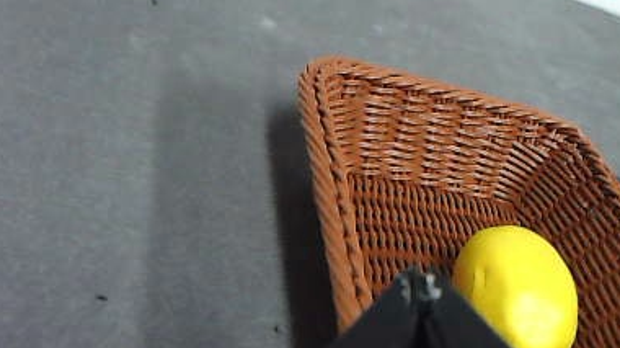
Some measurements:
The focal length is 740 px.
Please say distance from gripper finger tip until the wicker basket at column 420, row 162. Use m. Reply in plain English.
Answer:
The fingertips are 0.313 m from the wicker basket at column 420, row 162.
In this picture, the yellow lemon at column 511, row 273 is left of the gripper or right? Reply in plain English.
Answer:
The yellow lemon at column 511, row 273? right.
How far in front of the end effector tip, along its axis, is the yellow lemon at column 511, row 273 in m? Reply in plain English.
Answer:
I'd say 0.180 m.
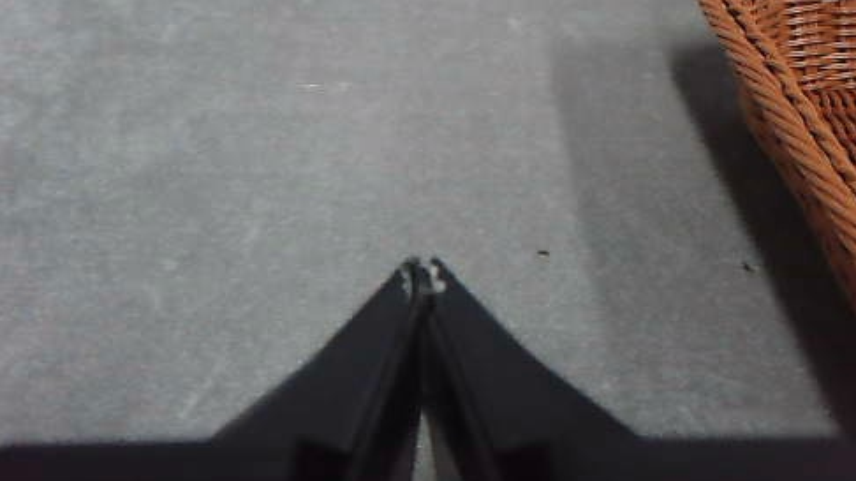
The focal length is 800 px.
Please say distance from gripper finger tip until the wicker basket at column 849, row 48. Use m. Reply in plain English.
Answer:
The fingertips are 0.322 m from the wicker basket at column 849, row 48.
